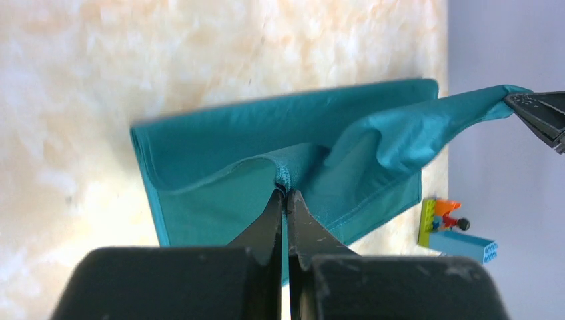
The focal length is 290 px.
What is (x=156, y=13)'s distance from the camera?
0.776 feet

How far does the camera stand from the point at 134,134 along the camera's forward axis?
23.4 cm

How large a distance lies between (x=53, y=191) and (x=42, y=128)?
4.6 centimetres

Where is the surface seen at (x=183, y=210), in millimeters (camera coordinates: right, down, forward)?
(-98, 48, 273)

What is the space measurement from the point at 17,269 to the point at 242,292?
10.30 inches

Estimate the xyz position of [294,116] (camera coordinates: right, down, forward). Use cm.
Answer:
(0.9, -5.2, 34.3)

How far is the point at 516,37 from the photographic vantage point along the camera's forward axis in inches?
21.00

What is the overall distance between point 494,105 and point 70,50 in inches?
18.86

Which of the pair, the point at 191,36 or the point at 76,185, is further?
the point at 191,36

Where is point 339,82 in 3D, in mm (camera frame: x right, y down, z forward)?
(70, -104, 384)

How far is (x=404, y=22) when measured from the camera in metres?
0.461

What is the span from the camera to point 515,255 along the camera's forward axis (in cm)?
65.6

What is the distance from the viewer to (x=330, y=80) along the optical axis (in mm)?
374

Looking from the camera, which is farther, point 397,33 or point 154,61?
point 397,33

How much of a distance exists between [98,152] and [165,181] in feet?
0.187

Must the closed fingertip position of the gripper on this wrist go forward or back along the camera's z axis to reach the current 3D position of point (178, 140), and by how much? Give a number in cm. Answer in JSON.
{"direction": "forward", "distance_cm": 11.1}

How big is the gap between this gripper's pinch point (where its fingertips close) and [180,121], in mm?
156

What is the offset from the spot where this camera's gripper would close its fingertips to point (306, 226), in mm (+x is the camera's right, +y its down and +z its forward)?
(6, 3, -53)

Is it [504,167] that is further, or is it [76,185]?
[504,167]

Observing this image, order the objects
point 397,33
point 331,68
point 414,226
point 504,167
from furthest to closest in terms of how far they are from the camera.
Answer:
1. point 504,167
2. point 414,226
3. point 397,33
4. point 331,68

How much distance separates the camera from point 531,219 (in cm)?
60.9

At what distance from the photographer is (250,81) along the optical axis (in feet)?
0.985

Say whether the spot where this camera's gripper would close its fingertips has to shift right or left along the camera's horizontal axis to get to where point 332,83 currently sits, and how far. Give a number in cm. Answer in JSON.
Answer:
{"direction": "right", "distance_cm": 5.9}

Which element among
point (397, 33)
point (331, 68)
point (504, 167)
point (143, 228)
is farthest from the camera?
point (504, 167)

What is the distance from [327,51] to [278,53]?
0.257ft

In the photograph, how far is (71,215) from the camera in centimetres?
21.8

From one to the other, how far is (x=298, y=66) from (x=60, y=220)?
0.889 feet
